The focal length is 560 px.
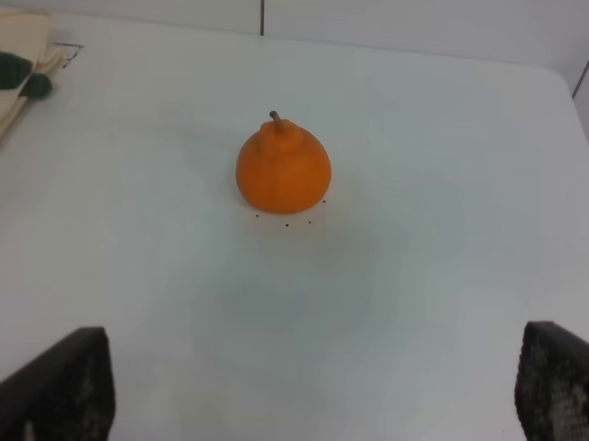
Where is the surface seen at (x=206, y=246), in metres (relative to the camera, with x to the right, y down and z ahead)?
(-0.077, 0.022, 0.479)

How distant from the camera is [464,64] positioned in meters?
0.691

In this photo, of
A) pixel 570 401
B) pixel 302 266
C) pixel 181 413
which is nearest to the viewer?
pixel 570 401

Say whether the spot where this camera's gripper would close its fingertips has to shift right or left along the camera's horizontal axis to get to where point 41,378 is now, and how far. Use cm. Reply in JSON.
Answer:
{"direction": "left", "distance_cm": 4.3}

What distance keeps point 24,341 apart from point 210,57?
400mm

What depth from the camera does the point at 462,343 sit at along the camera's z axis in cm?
42.8

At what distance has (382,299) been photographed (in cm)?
45.1

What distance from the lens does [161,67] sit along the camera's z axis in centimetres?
65.6

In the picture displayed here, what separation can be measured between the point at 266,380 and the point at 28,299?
0.196 m

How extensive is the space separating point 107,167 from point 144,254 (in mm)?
118

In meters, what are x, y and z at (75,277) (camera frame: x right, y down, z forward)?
(-0.177, 0.045, 0.452)

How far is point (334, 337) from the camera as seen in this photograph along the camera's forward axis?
0.425m

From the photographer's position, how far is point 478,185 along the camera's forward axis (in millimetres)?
547

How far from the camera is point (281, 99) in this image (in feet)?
2.053

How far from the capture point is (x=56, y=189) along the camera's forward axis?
517 millimetres

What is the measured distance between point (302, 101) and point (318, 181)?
16.6cm

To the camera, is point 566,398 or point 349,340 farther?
point 349,340

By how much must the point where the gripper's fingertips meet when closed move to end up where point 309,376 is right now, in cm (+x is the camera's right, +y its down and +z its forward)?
(0.7, 8.2, 28.3)

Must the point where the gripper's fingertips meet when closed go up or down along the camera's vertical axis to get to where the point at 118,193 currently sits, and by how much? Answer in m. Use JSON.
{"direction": "up", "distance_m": 0.056}

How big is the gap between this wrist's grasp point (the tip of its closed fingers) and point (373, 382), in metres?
0.300

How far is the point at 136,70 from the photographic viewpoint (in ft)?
2.131

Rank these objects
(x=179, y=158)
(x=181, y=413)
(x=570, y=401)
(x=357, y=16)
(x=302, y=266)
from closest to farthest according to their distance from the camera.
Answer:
(x=570, y=401) < (x=181, y=413) < (x=302, y=266) < (x=179, y=158) < (x=357, y=16)

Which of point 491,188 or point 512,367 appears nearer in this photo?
point 512,367

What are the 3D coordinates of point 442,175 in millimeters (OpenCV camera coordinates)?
(143, -45, 553)

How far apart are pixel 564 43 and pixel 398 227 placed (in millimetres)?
357

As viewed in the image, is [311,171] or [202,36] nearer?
[311,171]

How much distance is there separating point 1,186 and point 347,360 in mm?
350
